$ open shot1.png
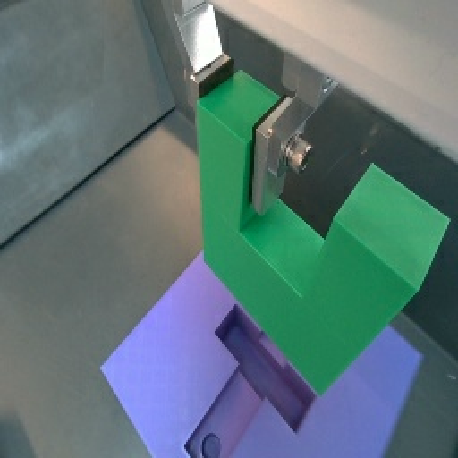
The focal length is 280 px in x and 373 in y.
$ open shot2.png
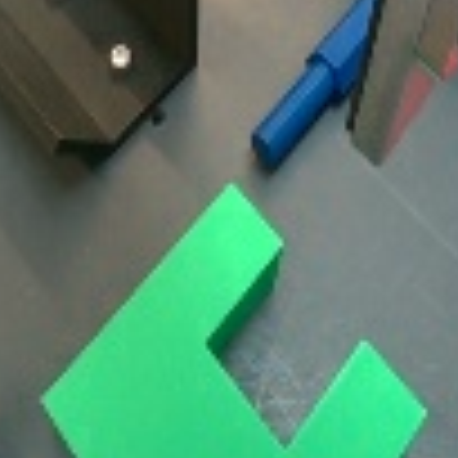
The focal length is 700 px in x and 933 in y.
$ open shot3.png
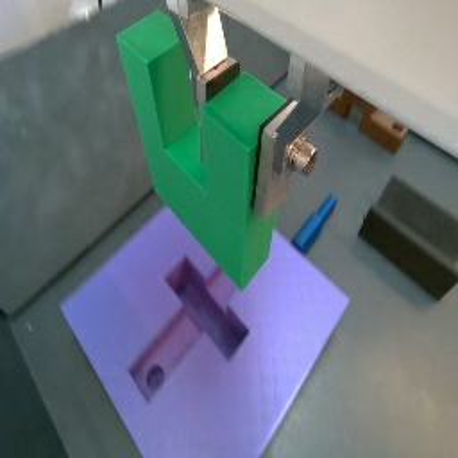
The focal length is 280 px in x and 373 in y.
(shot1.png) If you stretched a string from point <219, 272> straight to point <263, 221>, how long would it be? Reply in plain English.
roughly 5.0 cm
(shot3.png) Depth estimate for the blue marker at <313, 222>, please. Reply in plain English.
Roughly 40.4 cm from the viewpoint.
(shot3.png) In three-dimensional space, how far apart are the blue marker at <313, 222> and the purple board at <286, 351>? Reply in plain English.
16.8 cm
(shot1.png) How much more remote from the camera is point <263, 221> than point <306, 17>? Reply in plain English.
8.3 cm farther.
